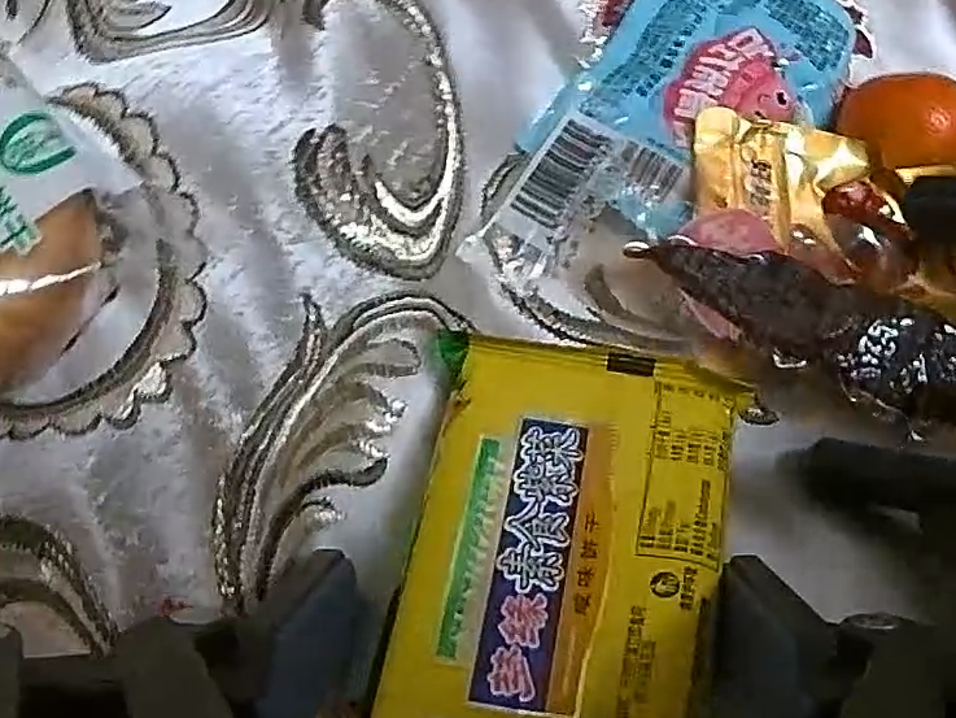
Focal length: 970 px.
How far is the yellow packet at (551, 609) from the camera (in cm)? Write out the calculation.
Actual size ≈ 4.6 cm
Endpoints: (405, 580), (706, 640)
Apparent size = √((706 - 405)² + (640 - 580)²) = 307 px
Distance = focal length · actual size / apparent size = 970 · 4.6 / 307 = 14.5 cm
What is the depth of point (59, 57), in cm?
20.1
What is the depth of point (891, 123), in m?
0.21
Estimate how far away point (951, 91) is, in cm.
21.1
